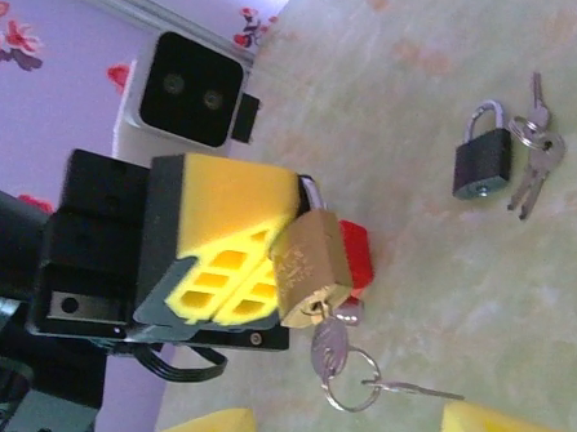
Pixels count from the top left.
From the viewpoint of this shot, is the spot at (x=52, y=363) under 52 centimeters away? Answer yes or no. Yes.
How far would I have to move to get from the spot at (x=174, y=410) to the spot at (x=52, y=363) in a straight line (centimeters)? About 37.4 centimeters, straight-line.
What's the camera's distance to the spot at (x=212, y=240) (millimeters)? The depth is 148 millimeters.
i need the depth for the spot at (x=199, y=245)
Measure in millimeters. Estimated at 148 millimeters.
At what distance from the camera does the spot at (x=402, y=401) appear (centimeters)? 25.2 centimeters or so.
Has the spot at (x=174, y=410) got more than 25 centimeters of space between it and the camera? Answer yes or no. Yes.
